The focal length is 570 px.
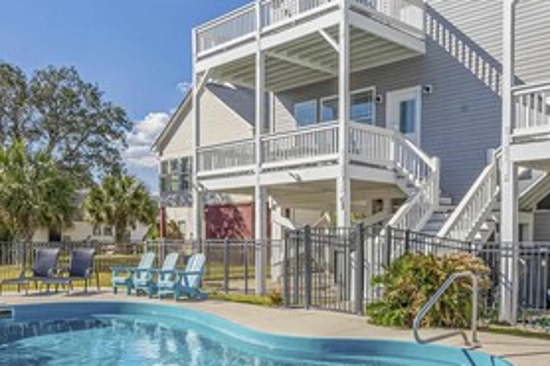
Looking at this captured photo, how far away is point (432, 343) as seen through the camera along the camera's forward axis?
26.5 feet

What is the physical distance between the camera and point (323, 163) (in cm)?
1388

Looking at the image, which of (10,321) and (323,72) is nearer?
(10,321)

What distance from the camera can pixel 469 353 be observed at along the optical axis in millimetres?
7331

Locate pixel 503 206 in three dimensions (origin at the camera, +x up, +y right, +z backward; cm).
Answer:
(-47, 432, -1064)

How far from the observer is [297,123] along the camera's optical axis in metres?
19.6

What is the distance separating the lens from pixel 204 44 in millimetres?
17613

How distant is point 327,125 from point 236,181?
3.51m

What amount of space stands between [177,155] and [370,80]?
1226 cm

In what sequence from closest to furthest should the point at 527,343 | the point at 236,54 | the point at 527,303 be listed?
the point at 527,343
the point at 527,303
the point at 236,54

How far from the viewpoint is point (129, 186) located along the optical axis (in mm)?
27159

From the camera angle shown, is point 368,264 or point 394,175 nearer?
point 368,264

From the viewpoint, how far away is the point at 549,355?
718 centimetres

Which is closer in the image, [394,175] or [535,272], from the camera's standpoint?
[535,272]

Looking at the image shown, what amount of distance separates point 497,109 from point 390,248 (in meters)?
5.32

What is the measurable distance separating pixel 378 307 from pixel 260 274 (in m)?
5.02

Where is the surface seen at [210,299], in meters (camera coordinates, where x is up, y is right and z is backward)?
(-2.96, -1.58, -14.21)

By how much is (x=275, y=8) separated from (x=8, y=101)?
28040mm

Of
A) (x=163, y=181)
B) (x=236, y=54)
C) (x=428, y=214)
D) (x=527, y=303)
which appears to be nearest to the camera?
(x=527, y=303)

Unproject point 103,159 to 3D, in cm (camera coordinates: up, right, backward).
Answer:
(147, -1187, -4125)

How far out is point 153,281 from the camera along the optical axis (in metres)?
14.5

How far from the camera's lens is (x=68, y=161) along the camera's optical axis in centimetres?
4069

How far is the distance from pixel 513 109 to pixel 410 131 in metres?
5.19
